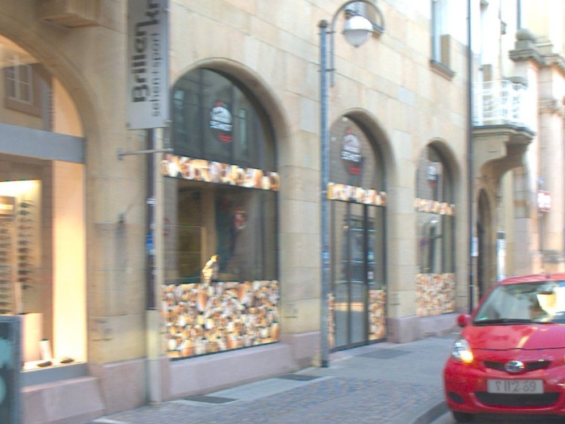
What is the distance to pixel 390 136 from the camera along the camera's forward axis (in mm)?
15822

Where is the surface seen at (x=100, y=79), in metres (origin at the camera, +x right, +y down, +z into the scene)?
(-1.75, -1.20, 8.80)

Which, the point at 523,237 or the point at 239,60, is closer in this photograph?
the point at 239,60

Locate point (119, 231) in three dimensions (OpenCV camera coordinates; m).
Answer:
(-1.60, 0.18, 8.96)

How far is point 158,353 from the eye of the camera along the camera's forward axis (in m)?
9.29

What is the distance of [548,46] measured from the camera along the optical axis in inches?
1121

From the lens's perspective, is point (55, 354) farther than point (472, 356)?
No

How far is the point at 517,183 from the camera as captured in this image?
1077 inches

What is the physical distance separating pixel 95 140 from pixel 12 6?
154cm

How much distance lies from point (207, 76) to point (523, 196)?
17.8m

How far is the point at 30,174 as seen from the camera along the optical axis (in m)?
9.54

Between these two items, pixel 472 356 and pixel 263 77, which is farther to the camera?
pixel 263 77

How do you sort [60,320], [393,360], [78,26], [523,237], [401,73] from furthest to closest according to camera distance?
[523,237]
[401,73]
[393,360]
[60,320]
[78,26]

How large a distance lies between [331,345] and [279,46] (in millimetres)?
3959

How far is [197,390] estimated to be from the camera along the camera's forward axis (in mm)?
10072

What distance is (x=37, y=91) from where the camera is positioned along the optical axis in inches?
371

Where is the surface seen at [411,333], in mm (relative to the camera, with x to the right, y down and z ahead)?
(2316, 2067, 16435)

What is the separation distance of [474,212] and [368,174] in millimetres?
4544

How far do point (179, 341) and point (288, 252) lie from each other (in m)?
2.72

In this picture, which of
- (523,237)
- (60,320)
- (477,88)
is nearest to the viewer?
(60,320)

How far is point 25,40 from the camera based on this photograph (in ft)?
26.4

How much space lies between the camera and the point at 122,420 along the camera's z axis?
8.60 m

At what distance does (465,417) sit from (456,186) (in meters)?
11.0
